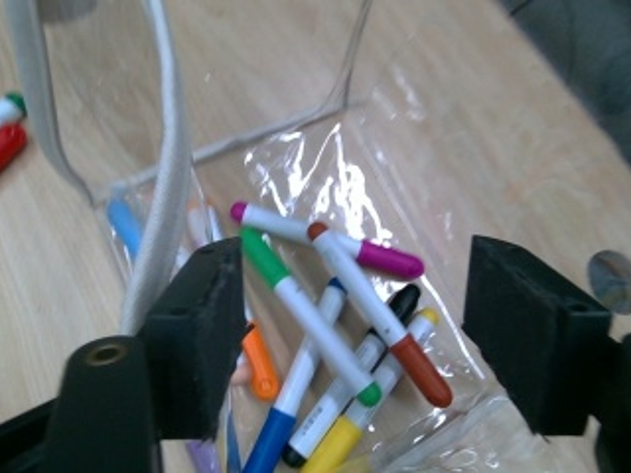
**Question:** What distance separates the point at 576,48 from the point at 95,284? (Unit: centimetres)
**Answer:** ~154.2 centimetres

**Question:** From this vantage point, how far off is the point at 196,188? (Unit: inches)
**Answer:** The point at 196,188 sits about 11.7 inches away.

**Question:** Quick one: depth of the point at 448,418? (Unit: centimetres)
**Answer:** It's about 27.1 centimetres away.

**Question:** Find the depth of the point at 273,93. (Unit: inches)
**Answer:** Close to 13.1 inches.

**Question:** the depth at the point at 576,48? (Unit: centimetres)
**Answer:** Its depth is about 131.5 centimetres.

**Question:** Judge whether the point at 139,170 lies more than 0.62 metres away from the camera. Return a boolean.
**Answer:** False

